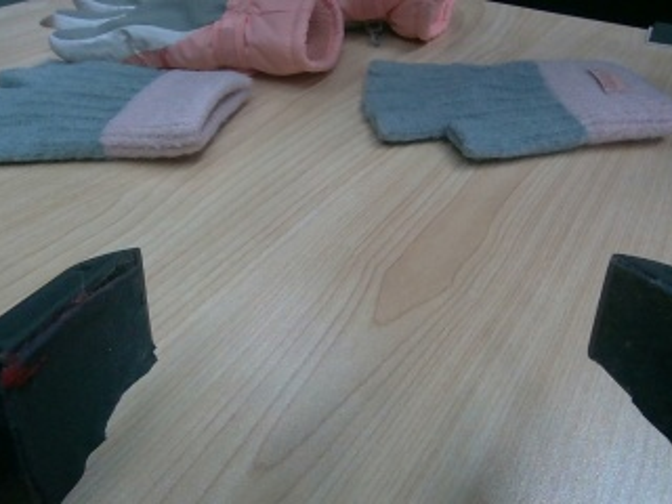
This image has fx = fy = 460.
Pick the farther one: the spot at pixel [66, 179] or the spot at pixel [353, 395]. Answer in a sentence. That's the spot at pixel [66, 179].
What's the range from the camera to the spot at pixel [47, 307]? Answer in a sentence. The camera is 66 millimetres from the spot at pixel [47, 307].
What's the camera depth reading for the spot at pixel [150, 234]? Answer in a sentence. It's 186 millimetres away.
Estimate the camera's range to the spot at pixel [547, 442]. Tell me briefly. About 125 millimetres from the camera.
